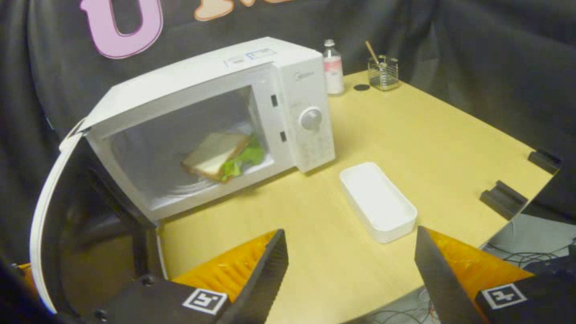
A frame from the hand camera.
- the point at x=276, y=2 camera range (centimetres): 63.0
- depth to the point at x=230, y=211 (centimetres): 48.5
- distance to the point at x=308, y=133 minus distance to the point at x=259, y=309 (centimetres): 35.9
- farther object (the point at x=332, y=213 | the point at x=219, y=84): point at x=332, y=213
